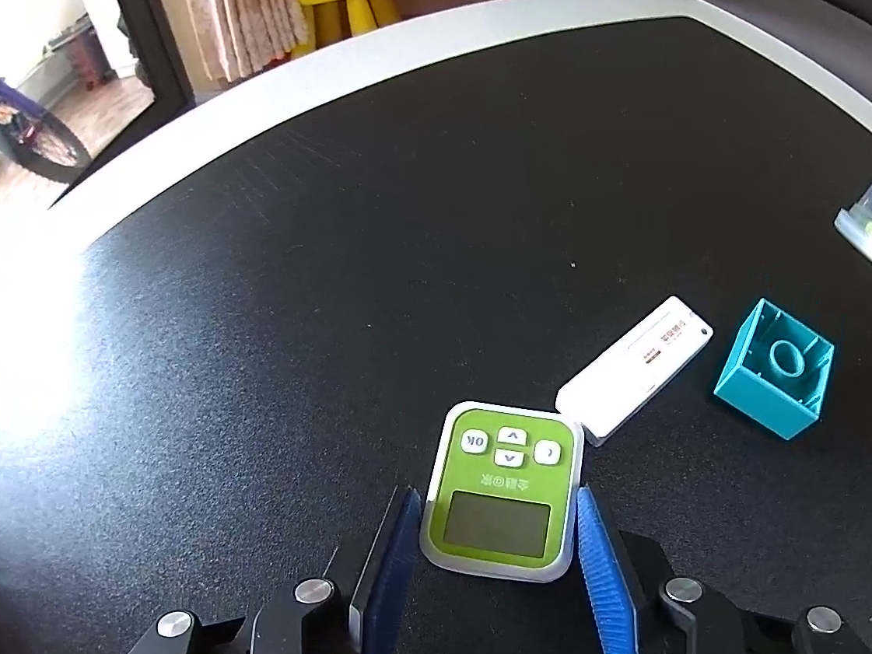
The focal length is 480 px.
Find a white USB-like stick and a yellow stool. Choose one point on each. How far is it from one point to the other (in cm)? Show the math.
White USB-like stick: pixel (634, 379), depth ~ 13.8 cm
Yellow stool: pixel (344, 5), depth ~ 88.4 cm
Gap across the image ~ 105.3 cm
Depth gap = 88.4 - 13.8 = 74.6 cm
Straight-line distance = sqrt(gap across the image**2 + depth gap**2) = sqrt(105.3**2 + 74.6**2) = 129.0 cm
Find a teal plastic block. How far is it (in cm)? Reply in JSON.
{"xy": [776, 370], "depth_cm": 12.7}
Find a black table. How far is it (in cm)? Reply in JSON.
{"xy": [336, 292], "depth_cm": 16.5}
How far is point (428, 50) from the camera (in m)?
0.26
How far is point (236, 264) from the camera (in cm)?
17.2
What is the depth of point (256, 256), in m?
0.17
